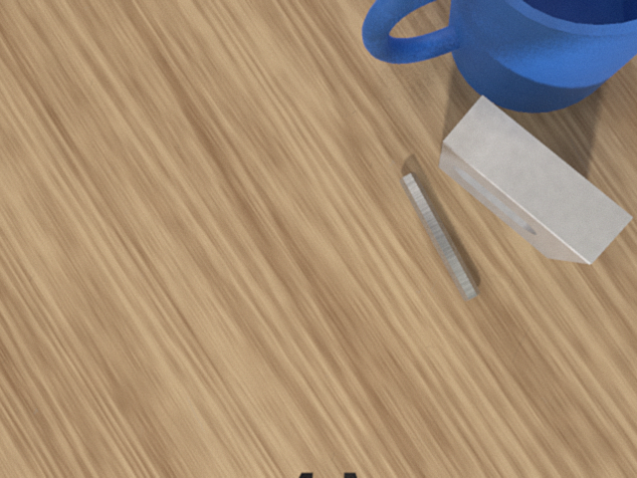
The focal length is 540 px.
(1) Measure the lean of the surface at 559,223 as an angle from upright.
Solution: Approx. 90 deg
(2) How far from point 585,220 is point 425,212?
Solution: Approx. 76 mm
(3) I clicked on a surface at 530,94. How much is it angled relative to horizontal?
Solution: Approx. 90 deg
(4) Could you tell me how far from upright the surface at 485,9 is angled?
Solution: Approx. 0 deg
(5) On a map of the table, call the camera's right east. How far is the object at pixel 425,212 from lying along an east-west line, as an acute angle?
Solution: Approx. 62 deg
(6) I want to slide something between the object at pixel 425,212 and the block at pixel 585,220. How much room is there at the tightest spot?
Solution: Approx. 10 mm
